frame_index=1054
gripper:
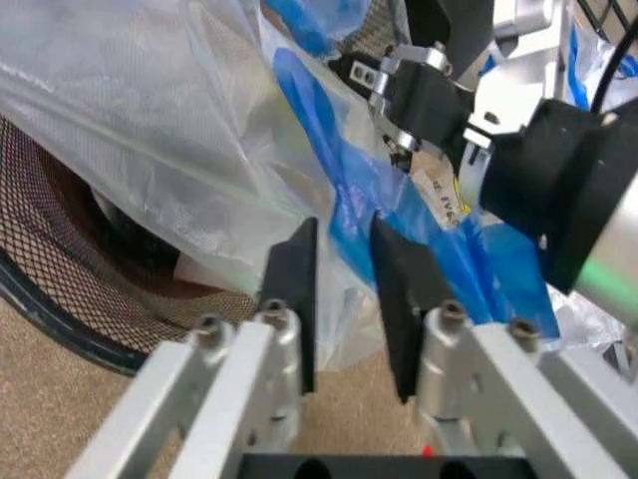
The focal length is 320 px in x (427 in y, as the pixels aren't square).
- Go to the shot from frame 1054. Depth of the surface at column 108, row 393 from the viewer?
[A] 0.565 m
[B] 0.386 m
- B
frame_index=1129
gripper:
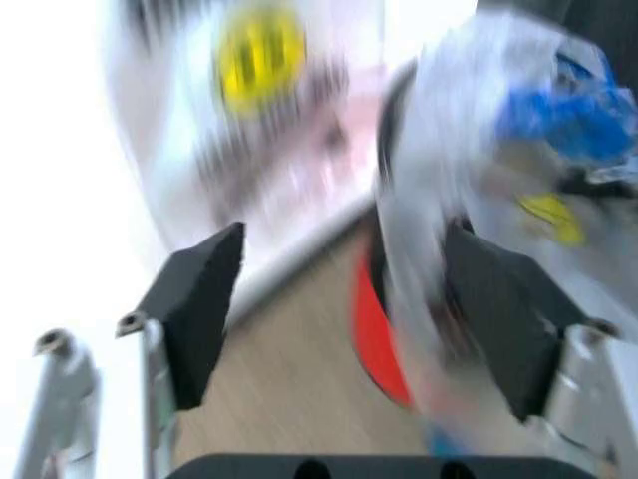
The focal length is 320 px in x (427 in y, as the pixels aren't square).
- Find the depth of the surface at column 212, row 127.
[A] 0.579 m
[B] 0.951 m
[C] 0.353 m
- C
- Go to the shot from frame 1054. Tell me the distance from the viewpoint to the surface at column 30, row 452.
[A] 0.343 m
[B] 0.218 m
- A
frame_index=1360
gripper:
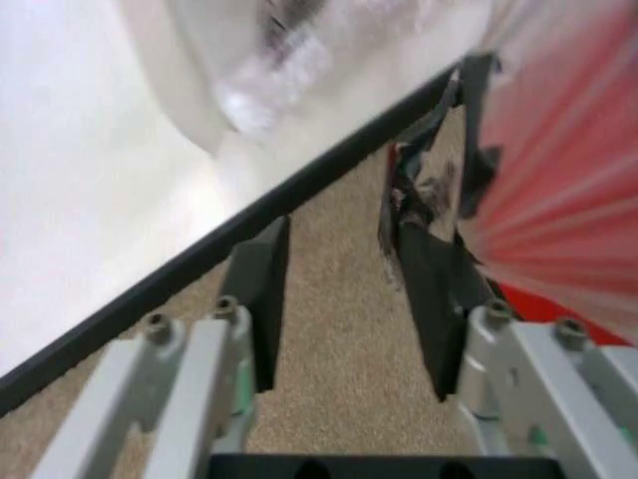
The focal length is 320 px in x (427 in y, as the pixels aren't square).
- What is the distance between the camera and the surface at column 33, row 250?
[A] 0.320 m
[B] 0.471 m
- A
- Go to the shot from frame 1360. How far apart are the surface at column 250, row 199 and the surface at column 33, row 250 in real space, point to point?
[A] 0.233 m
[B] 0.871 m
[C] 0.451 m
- A
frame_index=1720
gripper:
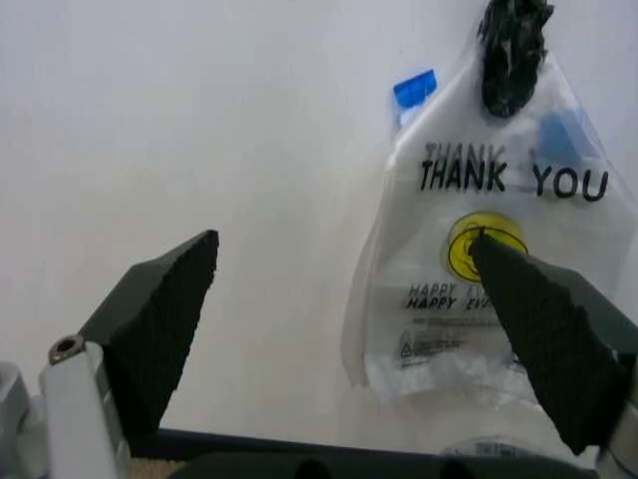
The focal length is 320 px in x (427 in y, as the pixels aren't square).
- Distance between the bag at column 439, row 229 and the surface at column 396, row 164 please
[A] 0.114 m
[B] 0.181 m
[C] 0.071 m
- A
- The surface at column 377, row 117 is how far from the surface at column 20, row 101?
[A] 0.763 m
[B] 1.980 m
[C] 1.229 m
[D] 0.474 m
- D
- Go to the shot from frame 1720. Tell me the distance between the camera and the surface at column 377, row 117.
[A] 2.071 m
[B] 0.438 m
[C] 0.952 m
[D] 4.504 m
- B
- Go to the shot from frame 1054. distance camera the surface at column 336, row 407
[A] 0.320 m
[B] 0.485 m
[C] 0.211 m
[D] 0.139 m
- B
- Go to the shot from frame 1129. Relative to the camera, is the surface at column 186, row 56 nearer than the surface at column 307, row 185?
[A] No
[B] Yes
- B
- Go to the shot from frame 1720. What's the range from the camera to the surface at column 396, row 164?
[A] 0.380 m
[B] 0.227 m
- A
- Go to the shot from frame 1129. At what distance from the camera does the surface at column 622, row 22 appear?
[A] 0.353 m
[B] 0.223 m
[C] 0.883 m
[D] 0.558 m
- D
